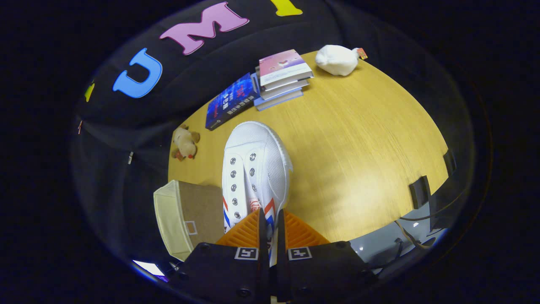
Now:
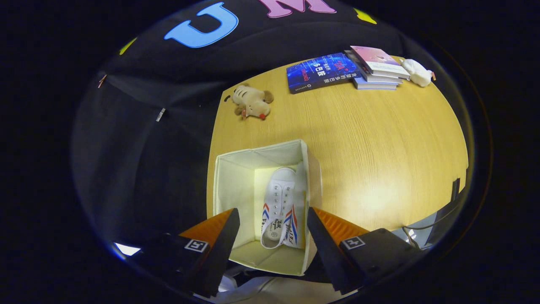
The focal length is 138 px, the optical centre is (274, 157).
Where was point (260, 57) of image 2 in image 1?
[190, 97]
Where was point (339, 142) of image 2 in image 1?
hidden
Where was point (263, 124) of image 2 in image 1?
[194, 162]
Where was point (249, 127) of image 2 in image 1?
[186, 166]
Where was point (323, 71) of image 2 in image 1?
[227, 103]
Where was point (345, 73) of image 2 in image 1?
[242, 99]
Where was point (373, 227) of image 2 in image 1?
hidden
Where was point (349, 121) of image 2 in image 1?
hidden
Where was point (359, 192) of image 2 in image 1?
hidden
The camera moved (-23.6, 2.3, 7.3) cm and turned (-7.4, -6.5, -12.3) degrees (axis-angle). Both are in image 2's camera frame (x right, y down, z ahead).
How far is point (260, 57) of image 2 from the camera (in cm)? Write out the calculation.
In image 1: (190, 97)
Lens distortion: too large to triangulate
Depth by eye ≈ 52.6 cm
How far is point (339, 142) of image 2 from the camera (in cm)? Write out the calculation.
In image 1: hidden, so can't triangulate
Depth by eye ≈ 34.5 cm
